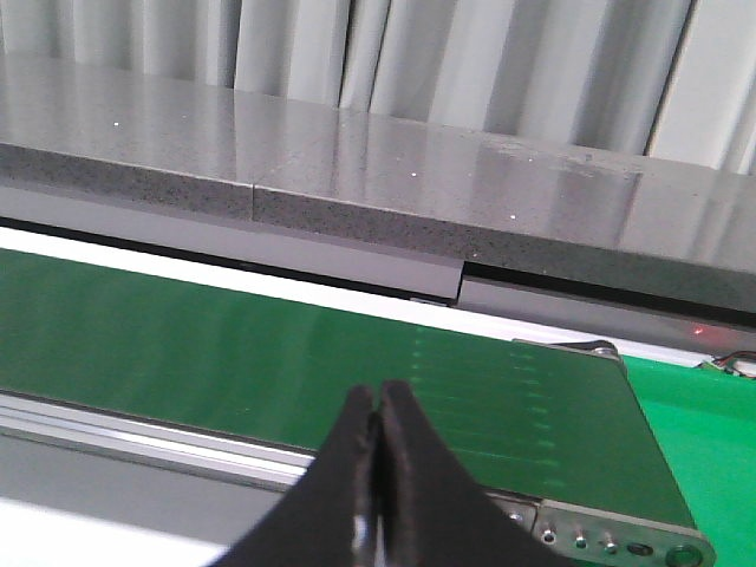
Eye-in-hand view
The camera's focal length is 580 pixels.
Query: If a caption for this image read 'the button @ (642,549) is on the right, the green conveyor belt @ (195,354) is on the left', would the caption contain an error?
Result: No.
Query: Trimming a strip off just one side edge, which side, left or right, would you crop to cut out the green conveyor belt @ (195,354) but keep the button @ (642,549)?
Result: Left.
